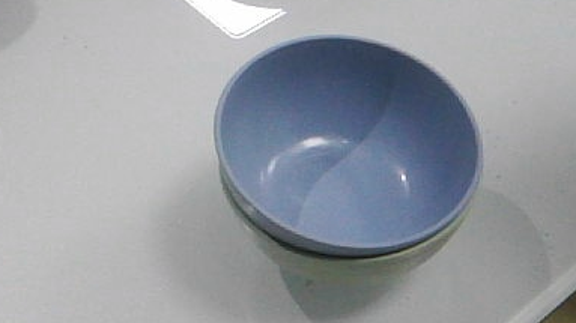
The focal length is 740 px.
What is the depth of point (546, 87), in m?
0.48
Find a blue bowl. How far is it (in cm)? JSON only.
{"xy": [349, 147], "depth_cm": 42.6}
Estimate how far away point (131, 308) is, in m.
0.40
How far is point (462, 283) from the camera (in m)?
0.40
